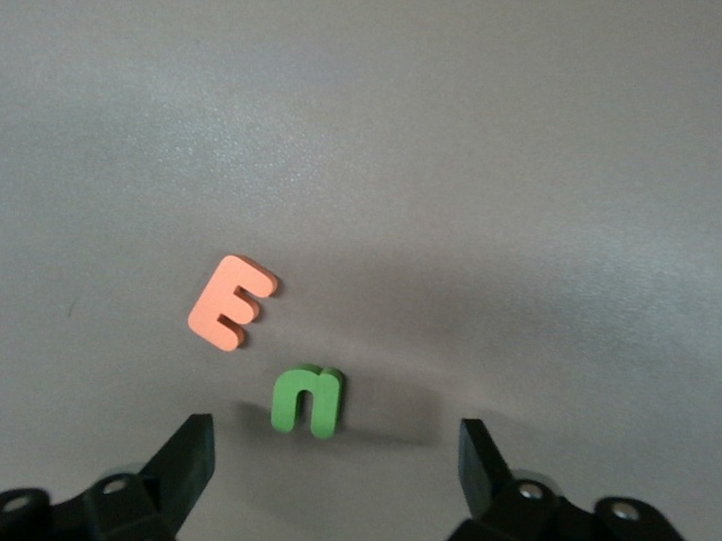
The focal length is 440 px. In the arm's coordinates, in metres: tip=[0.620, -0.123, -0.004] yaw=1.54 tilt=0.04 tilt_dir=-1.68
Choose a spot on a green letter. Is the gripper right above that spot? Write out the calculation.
Green letter: pixel (326, 406)
Where the gripper would land: (337, 439)
Error right in the picture ≈ -0.003 m
Error up in the picture ≈ 0.016 m
Picture right, in the arm's axes = (cos(yaw), sin(yaw)) = (cos(1.54), sin(1.54)) = (0.031, 1.000)
Picture up, in the arm's axes = (-sin(yaw), cos(yaw)) = (-1.000, 0.031)
Move = error right × picture right + error up × picture up = -0.003 × (0.031, 1.000) + 0.016 × (-1.000, 0.031) = (-0.016, -0.003) m
New position = tip + move = (0.620, -0.123) + (-0.016, -0.003) = (0.604, -0.126) m
Length of the move = √((-0.016)² + (-0.003)²) = 0.016 m
Lined up (within 0.02 m)? 0.016 < 0.02, so yes
